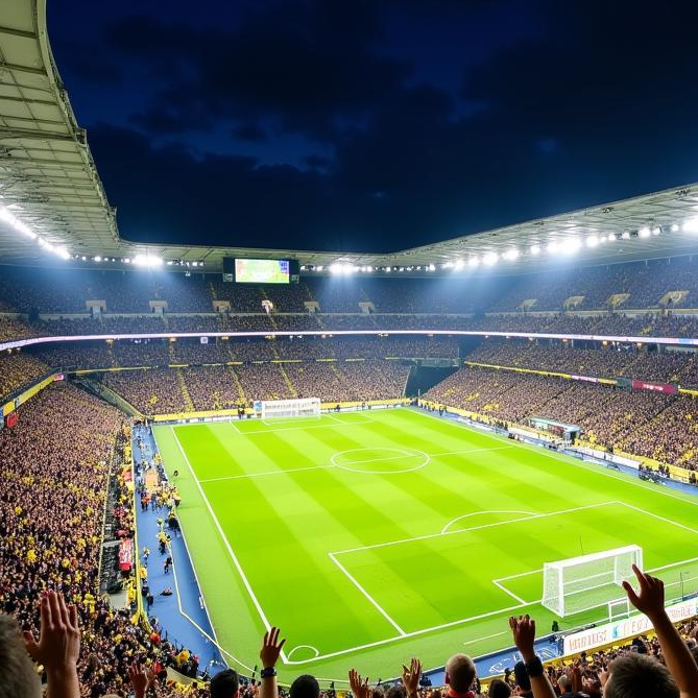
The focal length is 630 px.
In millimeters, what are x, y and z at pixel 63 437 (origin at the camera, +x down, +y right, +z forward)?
(5293, -16610, 38314)

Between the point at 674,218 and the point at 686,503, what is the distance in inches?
710

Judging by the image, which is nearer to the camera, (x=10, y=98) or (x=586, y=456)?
(x=10, y=98)

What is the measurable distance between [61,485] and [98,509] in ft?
6.81

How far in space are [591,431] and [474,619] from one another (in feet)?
95.5

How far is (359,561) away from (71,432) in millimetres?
22477

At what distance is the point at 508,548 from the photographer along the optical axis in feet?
91.0

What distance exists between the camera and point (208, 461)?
146 ft

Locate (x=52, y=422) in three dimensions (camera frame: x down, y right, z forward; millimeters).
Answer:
(4713, -18512, 41341)

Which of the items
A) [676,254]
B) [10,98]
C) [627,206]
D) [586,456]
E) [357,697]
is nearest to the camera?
[357,697]

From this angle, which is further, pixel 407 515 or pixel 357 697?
pixel 407 515

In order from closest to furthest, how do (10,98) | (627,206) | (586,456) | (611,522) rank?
(10,98) < (611,522) < (627,206) < (586,456)

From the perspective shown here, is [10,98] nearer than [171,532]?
Yes

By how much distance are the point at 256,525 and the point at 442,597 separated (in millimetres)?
11999

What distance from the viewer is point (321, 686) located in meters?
17.7

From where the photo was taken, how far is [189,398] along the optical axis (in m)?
63.8

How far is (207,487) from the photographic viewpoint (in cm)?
3825

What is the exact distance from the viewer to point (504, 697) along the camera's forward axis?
303 inches

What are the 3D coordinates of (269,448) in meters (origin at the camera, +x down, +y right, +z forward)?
(7.75, -6.05, 49.13)

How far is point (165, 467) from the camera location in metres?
42.2

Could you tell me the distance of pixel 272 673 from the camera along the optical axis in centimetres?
472

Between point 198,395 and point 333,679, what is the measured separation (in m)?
48.9

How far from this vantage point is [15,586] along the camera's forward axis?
18.6 metres
